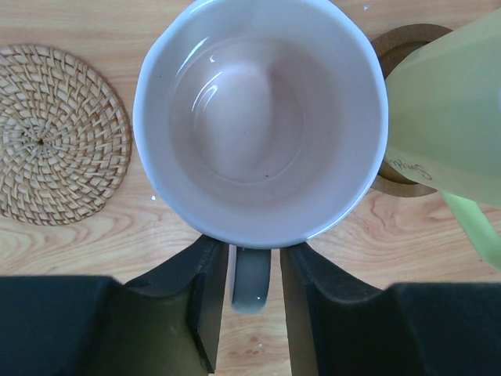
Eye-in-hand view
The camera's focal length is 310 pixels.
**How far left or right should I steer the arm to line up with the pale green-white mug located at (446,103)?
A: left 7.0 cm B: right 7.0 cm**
B

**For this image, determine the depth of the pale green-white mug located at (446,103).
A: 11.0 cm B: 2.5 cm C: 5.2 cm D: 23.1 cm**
A

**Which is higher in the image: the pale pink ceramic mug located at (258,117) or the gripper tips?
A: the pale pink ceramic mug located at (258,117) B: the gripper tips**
A

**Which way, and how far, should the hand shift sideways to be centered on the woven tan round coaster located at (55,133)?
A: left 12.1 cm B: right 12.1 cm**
A

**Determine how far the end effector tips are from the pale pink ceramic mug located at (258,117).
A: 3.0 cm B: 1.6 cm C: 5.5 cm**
C

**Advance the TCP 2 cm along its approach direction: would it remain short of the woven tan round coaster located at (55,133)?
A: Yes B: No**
A

